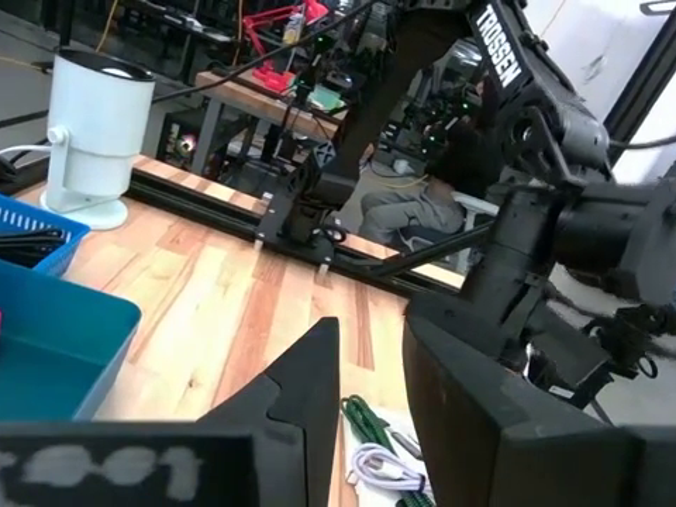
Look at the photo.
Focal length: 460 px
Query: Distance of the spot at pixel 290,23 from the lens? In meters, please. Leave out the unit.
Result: 2.332
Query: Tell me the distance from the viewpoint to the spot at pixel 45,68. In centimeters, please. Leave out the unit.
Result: 382.6
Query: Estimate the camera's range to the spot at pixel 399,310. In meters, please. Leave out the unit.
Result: 0.697
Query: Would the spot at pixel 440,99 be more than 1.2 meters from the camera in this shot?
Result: yes
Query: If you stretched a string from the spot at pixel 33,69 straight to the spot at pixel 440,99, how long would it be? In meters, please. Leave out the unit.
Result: 3.493
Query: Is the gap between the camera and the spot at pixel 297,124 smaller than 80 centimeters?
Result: no
